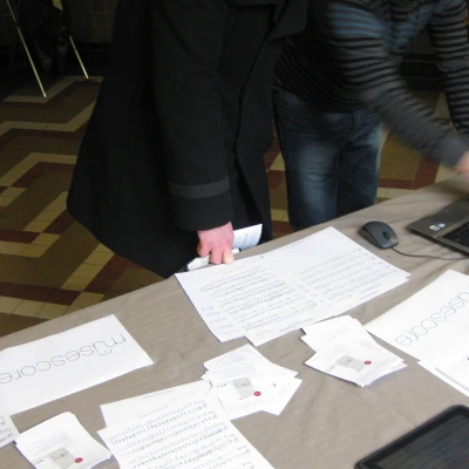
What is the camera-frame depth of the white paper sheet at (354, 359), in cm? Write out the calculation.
Opposite edges: (304, 363), (405, 365)
Actual size across the view ≈ 17.9 cm
Size in pixels = √((405 − 304)² + (365 − 363)²) = 101 px
Focal length ≈ 800 px
Distance from the camera = focal length × actual size / size in pixels = 800 × 17.9 / 101 = 141.8 cm
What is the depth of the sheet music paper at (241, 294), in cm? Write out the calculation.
Opposite edges: (176, 275), (325, 317)
Actual size across the view ≈ 31.2 cm
Size in pixels = √((325 − 176)² + (317 − 275)²) = 155 px
Distance from the camera = focal length × actual size / size in pixels = 800 × 31.2 / 155 = 161.0 cm
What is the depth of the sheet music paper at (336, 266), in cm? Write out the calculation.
Opposite edges: (264, 254), (408, 276)
Actual size across the view ≈ 30.9 cm
Size in pixels = √((408 − 264)² + (276 − 254)²) = 146 px
Distance from the camera = focal length × actual size / size in pixels = 800 × 30.9 / 146 = 169.3 cm
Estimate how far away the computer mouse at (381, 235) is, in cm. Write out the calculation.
Opposite edges: (365, 223), (395, 246)
Actual size across the view ≈ 8.6 cm
Size in pixels = √((395 − 365)² + (246 − 223)²) = 38 px
Distance from the camera = focal length × actual size / size in pixels = 800 × 8.6 / 38 = 181.1 cm
